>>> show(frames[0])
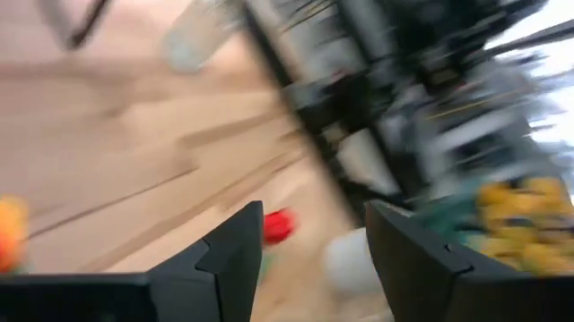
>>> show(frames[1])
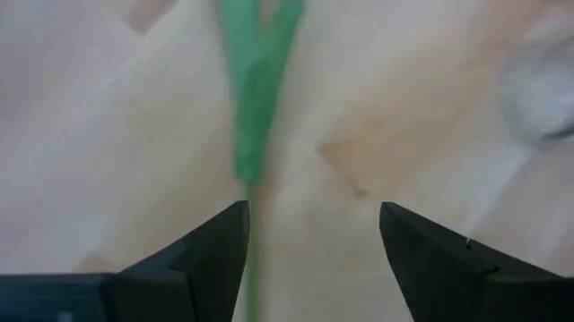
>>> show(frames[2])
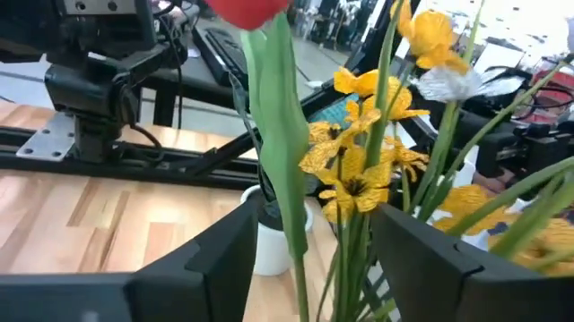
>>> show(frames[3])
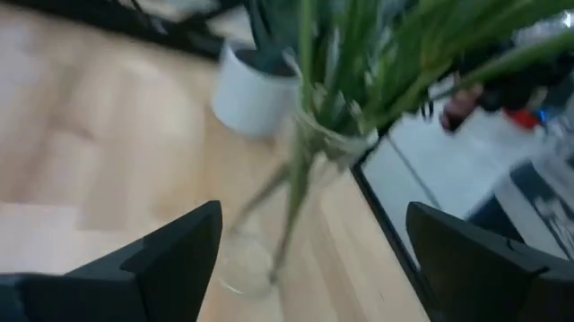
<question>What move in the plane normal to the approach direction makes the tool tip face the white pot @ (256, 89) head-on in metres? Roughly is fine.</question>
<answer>Left by 0.05 m, up by 0.02 m</answer>
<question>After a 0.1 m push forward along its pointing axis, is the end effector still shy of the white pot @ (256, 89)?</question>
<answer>Yep</answer>
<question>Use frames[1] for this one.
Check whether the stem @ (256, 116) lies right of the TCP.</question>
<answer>Nope</answer>
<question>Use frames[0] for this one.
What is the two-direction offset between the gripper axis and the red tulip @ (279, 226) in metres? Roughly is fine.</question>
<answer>Left by 0.02 m, down by 0.15 m</answer>
